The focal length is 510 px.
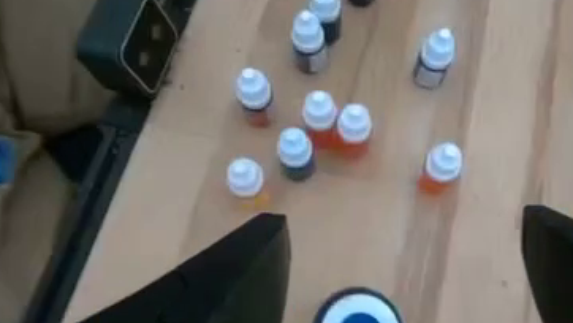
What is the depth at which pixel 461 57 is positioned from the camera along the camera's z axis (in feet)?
1.003

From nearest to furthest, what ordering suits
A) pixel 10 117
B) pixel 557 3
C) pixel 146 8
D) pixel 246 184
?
pixel 246 184 < pixel 146 8 < pixel 557 3 < pixel 10 117

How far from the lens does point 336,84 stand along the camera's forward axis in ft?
1.011

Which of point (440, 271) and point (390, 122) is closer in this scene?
point (440, 271)

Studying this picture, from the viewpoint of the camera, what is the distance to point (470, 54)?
0.306 metres

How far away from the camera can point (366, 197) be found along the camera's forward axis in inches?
11.23

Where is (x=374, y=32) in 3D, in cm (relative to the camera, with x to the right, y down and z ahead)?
(5.6, -8.2, 31.7)

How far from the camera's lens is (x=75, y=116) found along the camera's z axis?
1.967 feet

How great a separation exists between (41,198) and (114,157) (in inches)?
10.96

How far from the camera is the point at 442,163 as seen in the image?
247mm

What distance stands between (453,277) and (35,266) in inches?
15.45

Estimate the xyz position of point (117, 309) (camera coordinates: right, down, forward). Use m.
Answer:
(-0.021, 0.018, 0.068)

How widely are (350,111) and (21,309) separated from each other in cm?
37.6

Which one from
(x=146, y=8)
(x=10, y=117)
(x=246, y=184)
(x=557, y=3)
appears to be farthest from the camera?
(x=10, y=117)

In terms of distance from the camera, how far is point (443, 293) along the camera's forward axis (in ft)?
0.867

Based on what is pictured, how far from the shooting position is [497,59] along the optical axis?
0.994 ft

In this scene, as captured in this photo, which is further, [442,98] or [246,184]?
[442,98]

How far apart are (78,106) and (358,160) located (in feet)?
1.330

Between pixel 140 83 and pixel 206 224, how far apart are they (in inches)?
3.34

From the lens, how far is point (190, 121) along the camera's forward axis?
12.20 inches

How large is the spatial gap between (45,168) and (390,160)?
1.371 ft

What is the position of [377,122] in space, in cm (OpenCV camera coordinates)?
(5.4, -2.3, 29.8)

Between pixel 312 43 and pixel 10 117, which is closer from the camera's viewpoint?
pixel 312 43
